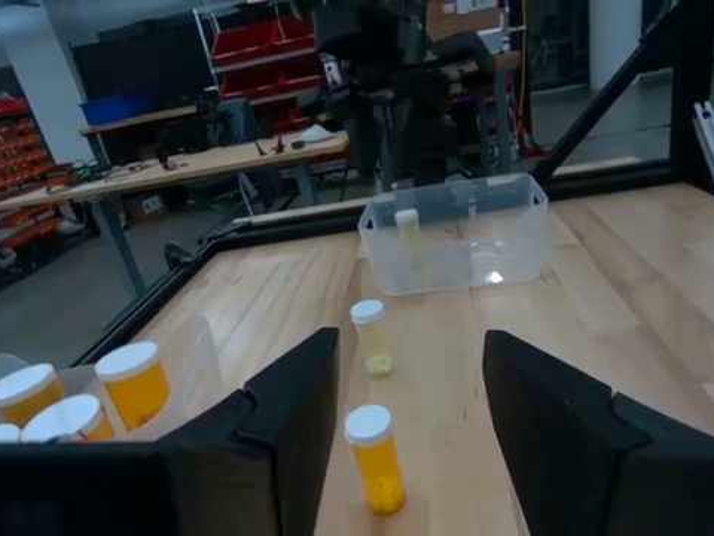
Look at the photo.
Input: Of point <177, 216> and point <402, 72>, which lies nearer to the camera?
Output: Point <402, 72>
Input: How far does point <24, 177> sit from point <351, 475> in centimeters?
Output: 504.4 centimetres
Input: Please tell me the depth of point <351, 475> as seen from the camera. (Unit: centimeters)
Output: 31.2 centimetres
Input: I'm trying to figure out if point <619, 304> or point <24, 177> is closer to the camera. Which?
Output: Point <619, 304>
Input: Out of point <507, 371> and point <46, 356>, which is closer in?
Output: Point <507, 371>
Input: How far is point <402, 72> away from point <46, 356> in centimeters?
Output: 278.3 centimetres
